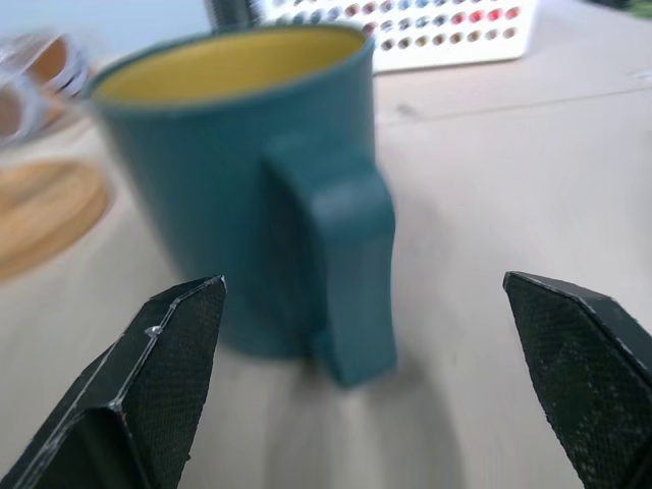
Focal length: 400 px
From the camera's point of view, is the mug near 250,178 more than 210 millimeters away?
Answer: No
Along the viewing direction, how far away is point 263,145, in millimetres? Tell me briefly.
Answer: From the viewpoint of this photo, point 263,145 is 90 millimeters away.
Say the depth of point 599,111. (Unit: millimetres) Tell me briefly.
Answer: From where the picture was taken, point 599,111 is about 240 millimeters away.
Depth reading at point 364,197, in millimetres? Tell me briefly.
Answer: Along the camera's viewing axis, point 364,197 is 81 millimeters out.
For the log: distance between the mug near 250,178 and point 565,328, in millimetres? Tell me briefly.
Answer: The Euclidean distance from the mug near 250,178 to point 565,328 measures 72 millimeters.
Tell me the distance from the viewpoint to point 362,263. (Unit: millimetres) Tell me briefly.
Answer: Relative to the camera, point 362,263 sits at a depth of 87 millimeters.
